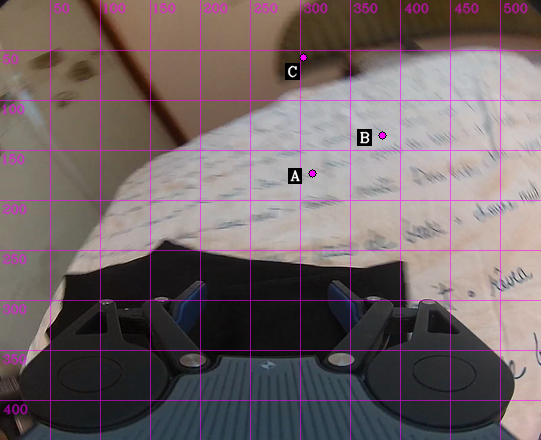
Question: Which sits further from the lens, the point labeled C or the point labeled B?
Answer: The point labeled C

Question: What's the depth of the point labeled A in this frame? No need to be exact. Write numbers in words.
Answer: Thirty-two centimetres

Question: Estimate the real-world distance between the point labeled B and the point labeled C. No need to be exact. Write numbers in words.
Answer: One hundred eight centimetres

